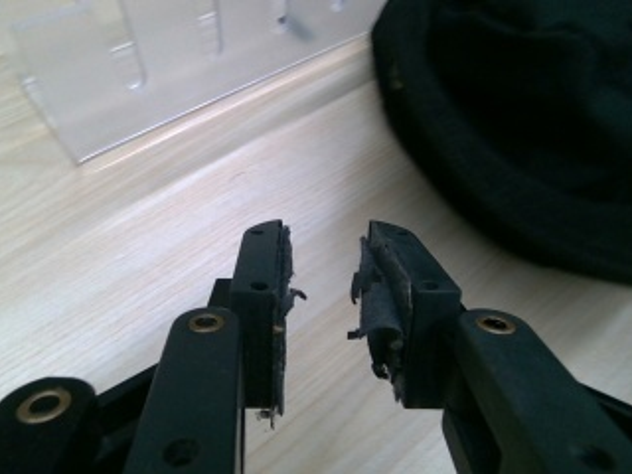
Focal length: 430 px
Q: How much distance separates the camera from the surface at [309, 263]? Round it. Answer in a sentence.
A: Relative to the camera, the surface at [309, 263] sits at a depth of 18 centimetres.
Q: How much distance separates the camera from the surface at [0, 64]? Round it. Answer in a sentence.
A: Relative to the camera, the surface at [0, 64] sits at a depth of 22 centimetres.
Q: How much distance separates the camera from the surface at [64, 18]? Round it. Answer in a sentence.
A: Relative to the camera, the surface at [64, 18] sits at a depth of 14 centimetres.
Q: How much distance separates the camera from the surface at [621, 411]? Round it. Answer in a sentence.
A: Relative to the camera, the surface at [621, 411] sits at a depth of 6 centimetres.
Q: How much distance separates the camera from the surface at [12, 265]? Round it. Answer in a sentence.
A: Relative to the camera, the surface at [12, 265] sits at a depth of 16 centimetres.
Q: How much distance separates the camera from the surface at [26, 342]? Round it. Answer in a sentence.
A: Relative to the camera, the surface at [26, 342] sits at a depth of 15 centimetres.
